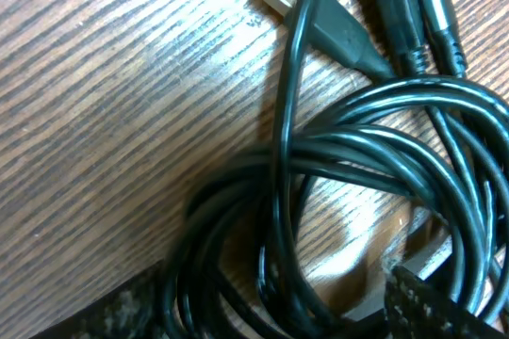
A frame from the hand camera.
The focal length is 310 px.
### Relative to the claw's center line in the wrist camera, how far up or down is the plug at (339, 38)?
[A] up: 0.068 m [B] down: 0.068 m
[A]

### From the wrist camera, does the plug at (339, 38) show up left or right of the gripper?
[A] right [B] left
[A]

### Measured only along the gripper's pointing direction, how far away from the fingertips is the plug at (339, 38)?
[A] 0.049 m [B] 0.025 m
[B]

